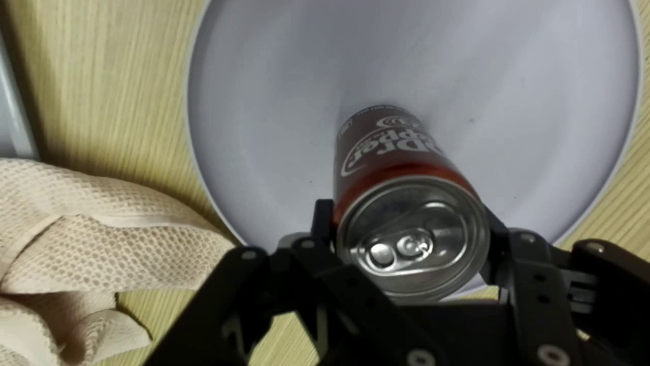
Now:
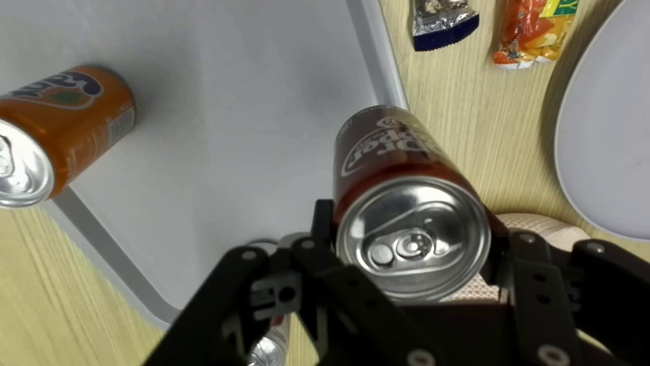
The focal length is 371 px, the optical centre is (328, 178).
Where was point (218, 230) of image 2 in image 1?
out of view
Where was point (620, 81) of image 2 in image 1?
[285, 55]
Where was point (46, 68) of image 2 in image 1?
out of view
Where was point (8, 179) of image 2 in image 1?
out of view
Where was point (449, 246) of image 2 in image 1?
moved
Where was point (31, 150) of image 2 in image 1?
out of view
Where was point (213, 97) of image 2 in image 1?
out of view
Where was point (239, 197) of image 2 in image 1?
out of view
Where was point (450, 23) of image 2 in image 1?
out of view
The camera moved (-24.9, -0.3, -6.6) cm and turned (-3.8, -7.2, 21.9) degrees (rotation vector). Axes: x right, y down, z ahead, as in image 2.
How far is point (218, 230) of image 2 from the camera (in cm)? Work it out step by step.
Same point in image 1: out of view, so can't triangulate
Depth: about 33.9 cm
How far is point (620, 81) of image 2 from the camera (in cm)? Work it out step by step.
Same point in image 1: (285, 55)
Lens distortion: small
Corrected for the turn = (285, 55) rotated by (3.8, 7.2, -21.9) degrees = (283, 46)
Shift in x = 283 - 620 = -337 px
Pixels from centre = 283 - 328 = -45 px
Depth = (focal length * move right - pixels from centre * move ahead) / shift = (371 * (-24.9) - (-45) * (-6.6)) / (-337) = (-9237.9 - 297) / (-337) = -9534.9 / (-337) = 28.3 cm
